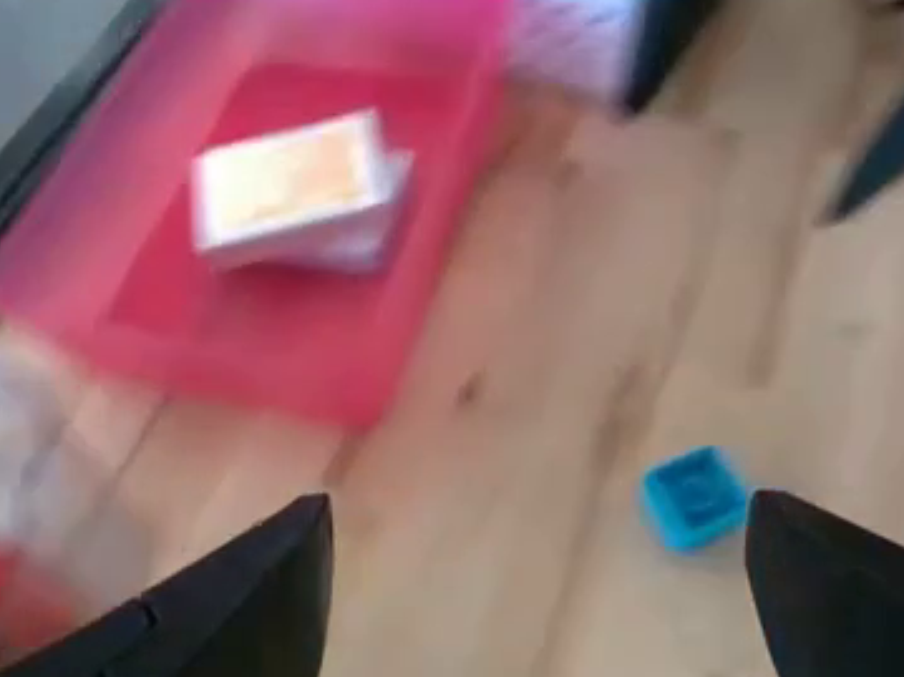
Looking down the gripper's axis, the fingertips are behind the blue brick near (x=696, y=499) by 19.2 cm.
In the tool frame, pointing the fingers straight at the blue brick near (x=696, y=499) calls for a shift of 7.9 cm to the right and 9.9 cm down.
